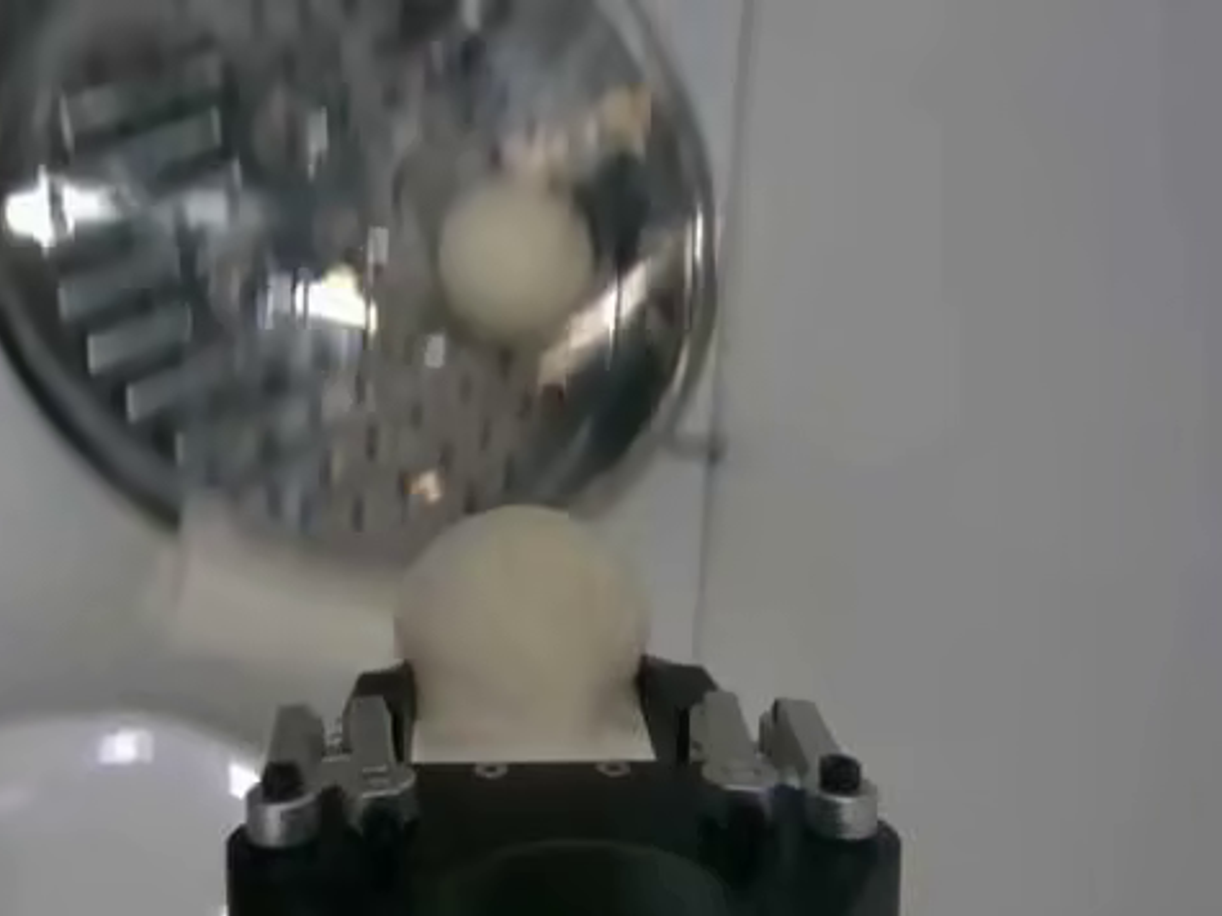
teleop here, will the smooth cream-white dough bun at (518, 256) fit between the pads at 7 inches open?
=> yes
i need the depth for the smooth cream-white dough bun at (518, 256)
=> About 14.9 inches from the camera.
